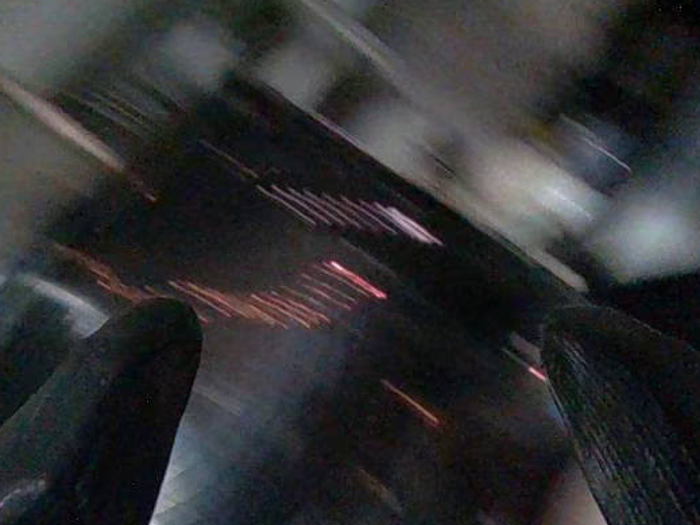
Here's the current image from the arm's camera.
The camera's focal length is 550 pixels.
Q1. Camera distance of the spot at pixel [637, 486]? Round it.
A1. 7 centimeters

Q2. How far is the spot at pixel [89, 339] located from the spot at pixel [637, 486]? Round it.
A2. 8 centimeters

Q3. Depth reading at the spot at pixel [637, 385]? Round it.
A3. 7 centimeters

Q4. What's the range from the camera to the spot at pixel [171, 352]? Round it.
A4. 9 centimeters

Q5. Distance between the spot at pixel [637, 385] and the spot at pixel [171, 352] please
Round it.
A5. 7 centimeters

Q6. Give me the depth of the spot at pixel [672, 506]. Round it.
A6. 7 centimeters

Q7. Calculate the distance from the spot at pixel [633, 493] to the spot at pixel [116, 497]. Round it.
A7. 7 centimeters

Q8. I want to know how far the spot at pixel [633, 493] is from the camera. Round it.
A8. 7 centimeters

